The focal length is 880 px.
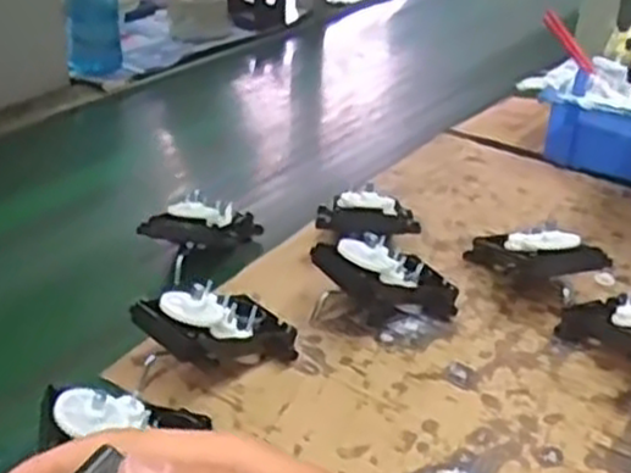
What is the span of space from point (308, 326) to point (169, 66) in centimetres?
67.6

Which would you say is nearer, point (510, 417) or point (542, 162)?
point (510, 417)

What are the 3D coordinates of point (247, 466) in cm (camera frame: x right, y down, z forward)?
(-2.2, 7.3, 28.0)

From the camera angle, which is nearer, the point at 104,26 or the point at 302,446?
the point at 302,446

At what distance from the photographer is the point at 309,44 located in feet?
4.902

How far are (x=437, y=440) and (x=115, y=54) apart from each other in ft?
2.704

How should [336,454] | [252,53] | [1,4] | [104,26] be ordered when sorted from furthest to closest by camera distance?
1. [252,53]
2. [104,26]
3. [1,4]
4. [336,454]

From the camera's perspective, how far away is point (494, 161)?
3.048 ft

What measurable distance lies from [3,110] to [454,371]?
2.267 feet

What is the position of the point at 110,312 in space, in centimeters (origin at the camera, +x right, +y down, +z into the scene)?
(-16.2, 6.0, 69.4)

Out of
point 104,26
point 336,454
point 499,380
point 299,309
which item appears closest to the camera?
point 336,454

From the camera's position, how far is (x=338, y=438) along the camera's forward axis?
54.9cm

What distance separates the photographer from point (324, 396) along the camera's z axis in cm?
58.0

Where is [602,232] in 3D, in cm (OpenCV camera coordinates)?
(25.7, -0.4, 80.4)

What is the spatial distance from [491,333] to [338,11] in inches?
39.06

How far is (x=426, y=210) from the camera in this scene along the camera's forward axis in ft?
2.695

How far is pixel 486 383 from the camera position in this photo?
1.987 ft

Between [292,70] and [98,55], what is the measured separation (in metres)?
0.368

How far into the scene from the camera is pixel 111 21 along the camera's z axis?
1198mm

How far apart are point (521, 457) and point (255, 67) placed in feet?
3.188

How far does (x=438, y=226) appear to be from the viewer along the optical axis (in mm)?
794

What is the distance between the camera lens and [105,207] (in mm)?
815

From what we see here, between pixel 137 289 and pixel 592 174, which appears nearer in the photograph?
pixel 137 289
